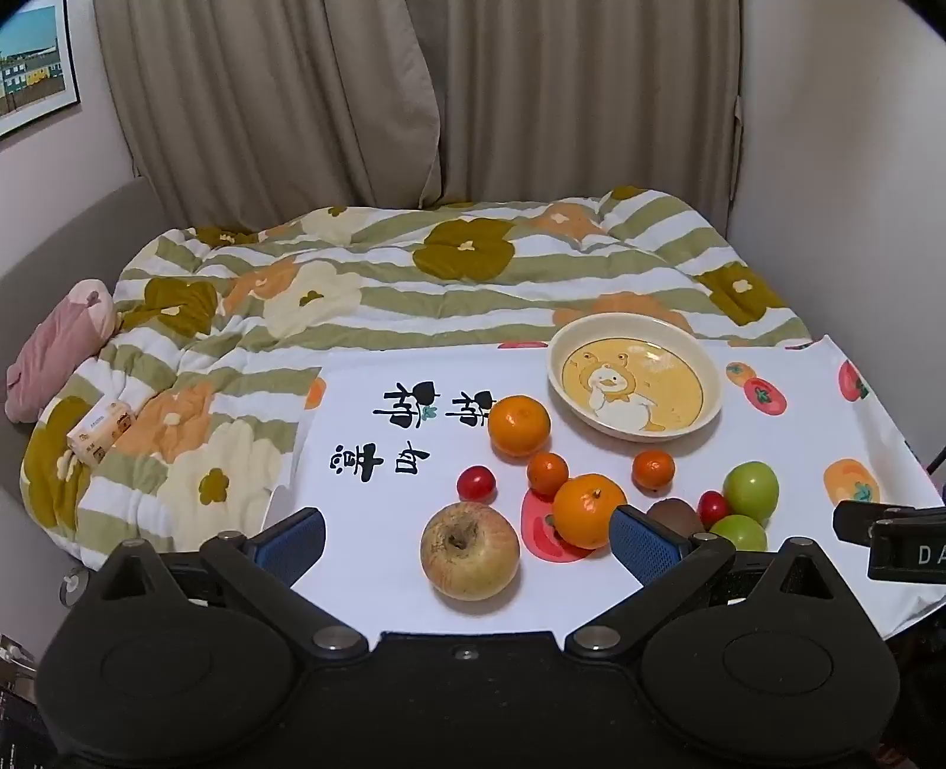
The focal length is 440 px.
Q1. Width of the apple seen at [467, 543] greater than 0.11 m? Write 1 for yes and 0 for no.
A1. 0

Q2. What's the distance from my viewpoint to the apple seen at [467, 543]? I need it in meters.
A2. About 0.30 m.

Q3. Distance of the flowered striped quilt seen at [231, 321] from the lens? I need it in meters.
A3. About 0.96 m.

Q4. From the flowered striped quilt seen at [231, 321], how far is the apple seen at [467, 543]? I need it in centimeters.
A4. About 94 cm.

